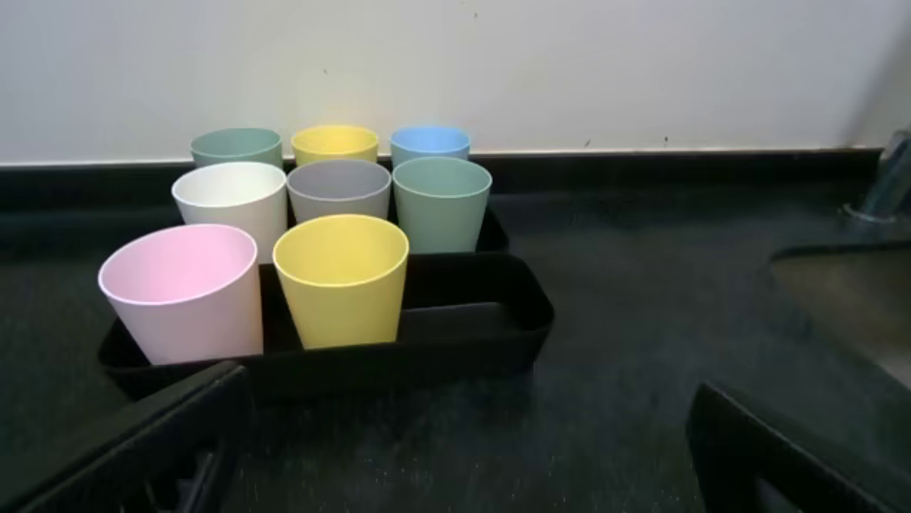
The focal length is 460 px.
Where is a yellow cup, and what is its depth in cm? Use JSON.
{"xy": [339, 255], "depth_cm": 29.1}
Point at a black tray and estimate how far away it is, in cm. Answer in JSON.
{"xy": [476, 321], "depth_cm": 33.6}
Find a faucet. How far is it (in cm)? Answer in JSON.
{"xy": [877, 205], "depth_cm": 51.5}
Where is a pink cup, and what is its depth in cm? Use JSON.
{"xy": [178, 280], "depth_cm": 27.3}
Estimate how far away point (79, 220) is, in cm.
43.3
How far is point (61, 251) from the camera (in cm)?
38.8
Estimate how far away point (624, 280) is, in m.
0.404
